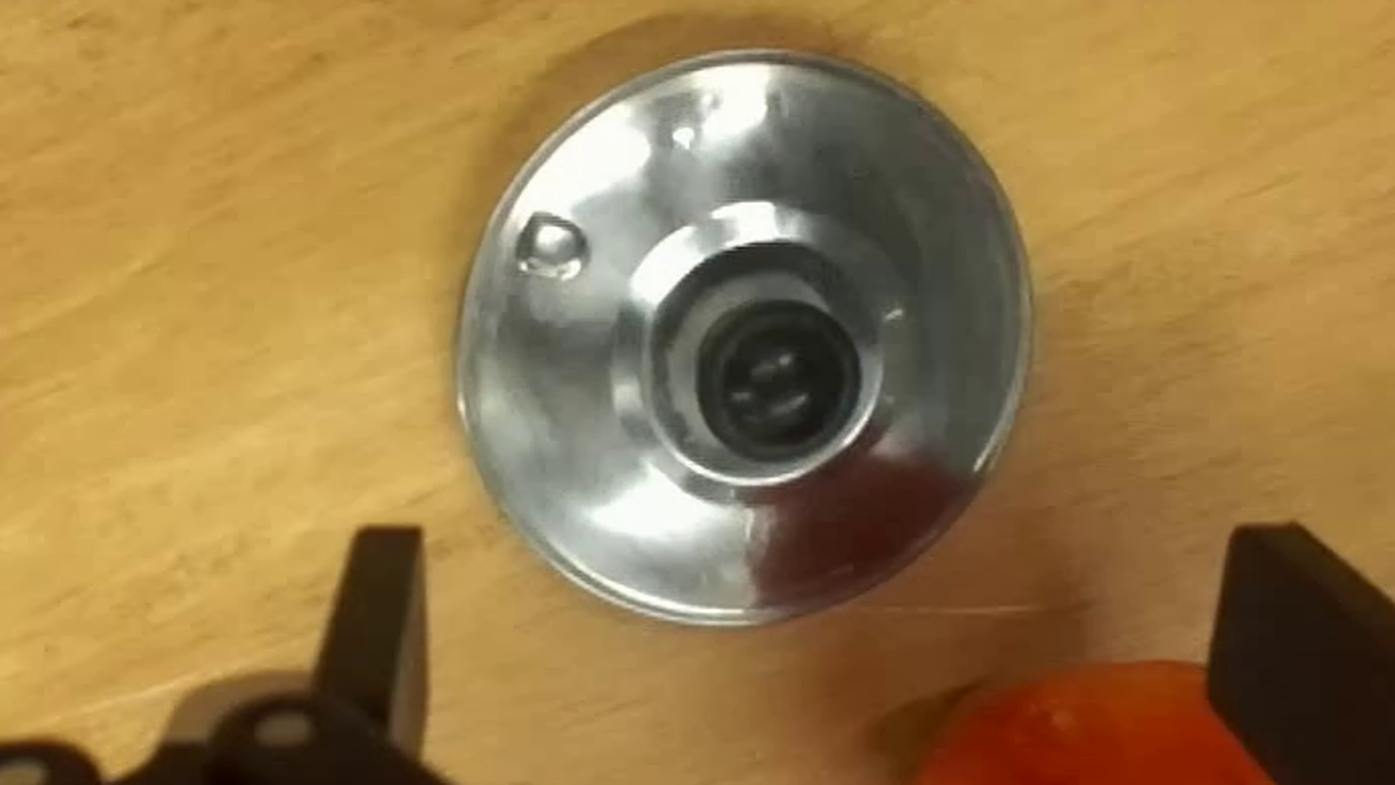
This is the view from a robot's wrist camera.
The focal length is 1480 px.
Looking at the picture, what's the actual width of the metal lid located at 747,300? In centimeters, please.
9.0

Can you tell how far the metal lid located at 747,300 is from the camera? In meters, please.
0.226

